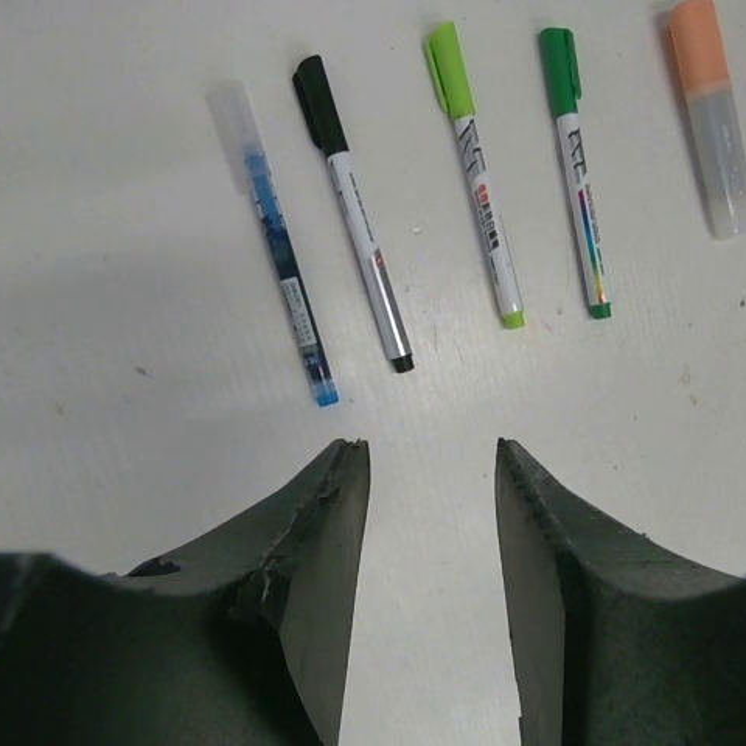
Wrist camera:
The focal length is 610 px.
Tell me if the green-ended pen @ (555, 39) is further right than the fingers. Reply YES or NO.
YES

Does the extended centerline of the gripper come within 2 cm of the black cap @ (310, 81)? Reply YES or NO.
NO

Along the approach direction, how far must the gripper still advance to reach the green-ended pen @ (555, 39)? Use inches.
roughly 8.8 in

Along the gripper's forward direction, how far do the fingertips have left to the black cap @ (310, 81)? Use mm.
roughly 180 mm

